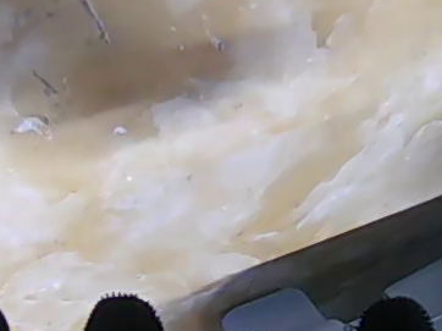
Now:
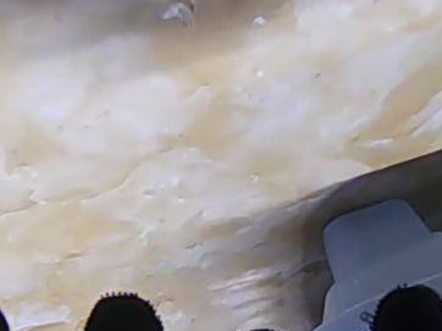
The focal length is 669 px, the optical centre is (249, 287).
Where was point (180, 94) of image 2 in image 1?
[47, 202]
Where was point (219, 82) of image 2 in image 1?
[86, 188]
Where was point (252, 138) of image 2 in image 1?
[131, 239]
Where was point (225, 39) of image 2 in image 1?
[86, 148]
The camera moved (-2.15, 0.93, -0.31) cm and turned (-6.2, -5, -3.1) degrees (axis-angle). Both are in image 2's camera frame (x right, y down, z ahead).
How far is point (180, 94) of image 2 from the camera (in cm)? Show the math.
Same point in image 1: (47, 202)
Lens distortion: small
With the camera's turn undone = (47, 202) rotated by (6.2, 5, 3.1) degrees = (113, 121)
Disparity in x = 113 - 180 = -67 px
Pixels from centre = 113 - 249 = -136 px
Depth = (focal length · move right - pixels from centre · move ahead) / disparity = (669 · (-2.15) - (-136) · (-0.31)) / (-67) = (-1438.35 - 42.16) / (-67) = -1480.51 / (-67) = 22.1 cm
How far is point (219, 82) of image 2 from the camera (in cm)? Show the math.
Same point in image 1: (86, 188)
Lens distortion: small
With the camera's turn undone = (86, 188) rotated by (6.2, 5, 3.1) degrees = (151, 108)
Disparity in x = 151 - 219 = -68 px
Pixels from centre = 151 - 249 = -98 px
Depth = (focal length · move right - pixels from centre · move ahead) / disparity = (669 · (-2.15) - (-98) · (-0.31)) / (-68) = (-1438.35 - 30.38) / (-68) = -1468.73 / (-68) = 21.6 cm
